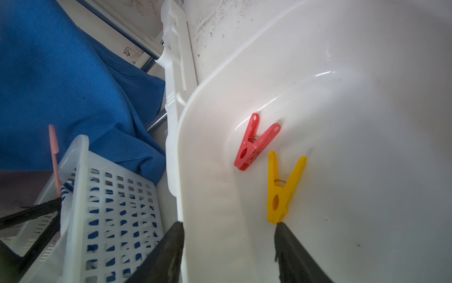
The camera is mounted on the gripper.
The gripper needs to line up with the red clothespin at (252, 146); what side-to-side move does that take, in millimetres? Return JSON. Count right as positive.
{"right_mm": 23}

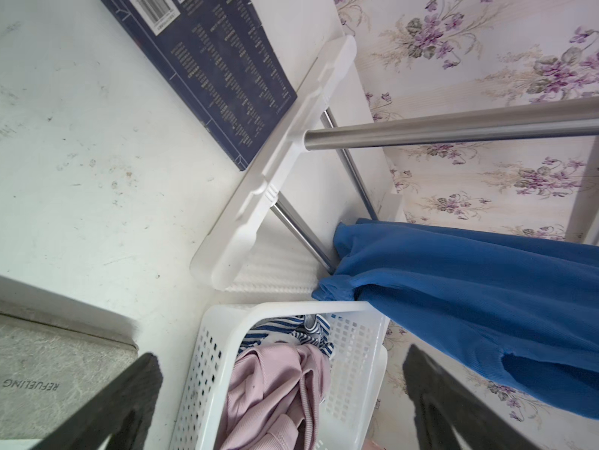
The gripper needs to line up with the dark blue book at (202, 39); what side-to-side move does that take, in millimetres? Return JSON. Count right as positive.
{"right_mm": -81}

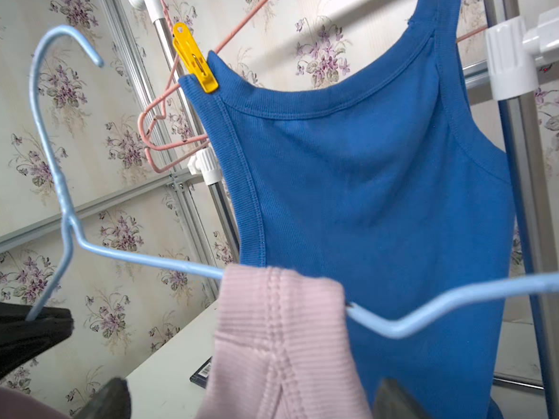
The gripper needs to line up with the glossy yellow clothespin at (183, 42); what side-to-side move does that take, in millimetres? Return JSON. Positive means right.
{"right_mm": -55}

